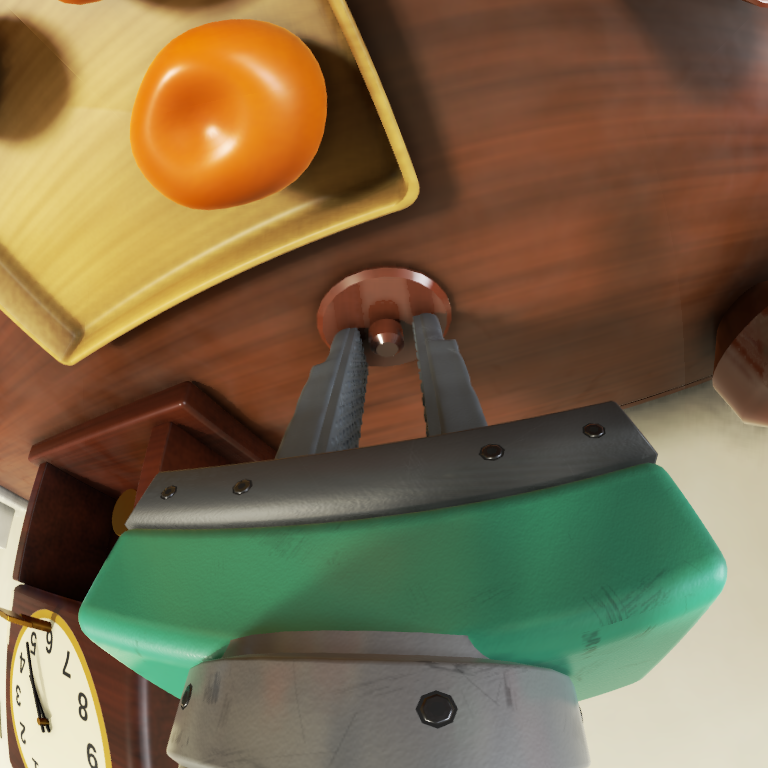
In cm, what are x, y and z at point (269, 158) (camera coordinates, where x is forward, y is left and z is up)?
(7.7, 2.7, 5.3)

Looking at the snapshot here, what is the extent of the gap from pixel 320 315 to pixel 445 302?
5.9cm

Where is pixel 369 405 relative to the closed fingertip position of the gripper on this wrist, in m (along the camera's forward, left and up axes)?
(0.063, 0.012, -0.033)

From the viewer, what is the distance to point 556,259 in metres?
0.162

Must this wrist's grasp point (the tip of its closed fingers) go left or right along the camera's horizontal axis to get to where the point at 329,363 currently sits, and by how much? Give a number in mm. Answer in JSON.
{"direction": "left", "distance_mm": 24}

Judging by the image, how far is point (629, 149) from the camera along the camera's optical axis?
4.49 inches

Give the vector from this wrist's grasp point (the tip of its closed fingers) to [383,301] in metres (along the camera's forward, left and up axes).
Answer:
(-0.015, 0.003, 0.018)

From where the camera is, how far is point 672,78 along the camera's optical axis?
0.085 m

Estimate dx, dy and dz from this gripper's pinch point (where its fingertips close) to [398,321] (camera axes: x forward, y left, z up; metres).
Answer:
(-0.004, -0.004, 0.010)

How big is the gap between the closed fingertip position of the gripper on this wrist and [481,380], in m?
0.078

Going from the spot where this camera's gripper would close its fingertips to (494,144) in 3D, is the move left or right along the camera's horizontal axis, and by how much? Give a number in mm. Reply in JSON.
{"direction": "right", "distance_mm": 38}

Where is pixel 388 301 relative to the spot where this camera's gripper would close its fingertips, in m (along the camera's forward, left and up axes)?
(-0.015, 0.001, 0.018)

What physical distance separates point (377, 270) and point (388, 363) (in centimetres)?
6.0

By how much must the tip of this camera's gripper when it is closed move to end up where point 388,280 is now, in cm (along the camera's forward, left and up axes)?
(-2.4, 0.1, 2.5)

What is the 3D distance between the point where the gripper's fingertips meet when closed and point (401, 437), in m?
0.117

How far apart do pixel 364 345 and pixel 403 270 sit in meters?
0.048

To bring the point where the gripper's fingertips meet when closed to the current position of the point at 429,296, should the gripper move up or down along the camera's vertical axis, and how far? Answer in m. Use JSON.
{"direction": "up", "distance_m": 0.020}

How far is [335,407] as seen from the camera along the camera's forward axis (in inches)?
4.63

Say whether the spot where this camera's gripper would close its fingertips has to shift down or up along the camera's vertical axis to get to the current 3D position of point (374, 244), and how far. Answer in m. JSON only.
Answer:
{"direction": "up", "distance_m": 0.039}

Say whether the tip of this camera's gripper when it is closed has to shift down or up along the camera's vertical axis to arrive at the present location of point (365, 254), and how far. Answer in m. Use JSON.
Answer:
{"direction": "up", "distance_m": 0.036}
